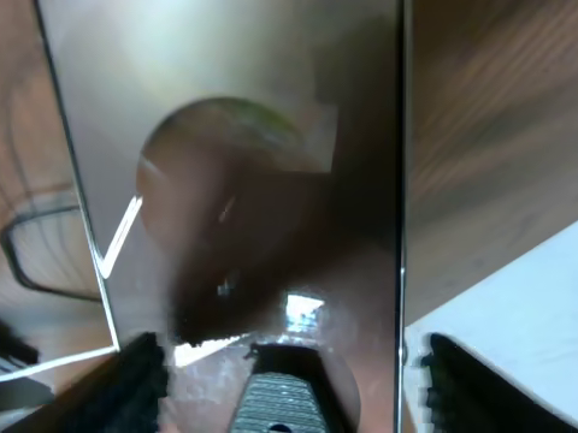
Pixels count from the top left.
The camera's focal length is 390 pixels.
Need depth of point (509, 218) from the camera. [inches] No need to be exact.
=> ~18 inches
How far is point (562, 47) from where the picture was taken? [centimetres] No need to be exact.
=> ~23 centimetres
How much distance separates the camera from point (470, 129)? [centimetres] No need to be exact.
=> ~29 centimetres
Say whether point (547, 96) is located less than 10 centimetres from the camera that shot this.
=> no
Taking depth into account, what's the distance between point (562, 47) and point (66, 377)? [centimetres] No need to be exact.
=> ~83 centimetres
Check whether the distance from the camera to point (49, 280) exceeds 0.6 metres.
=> no
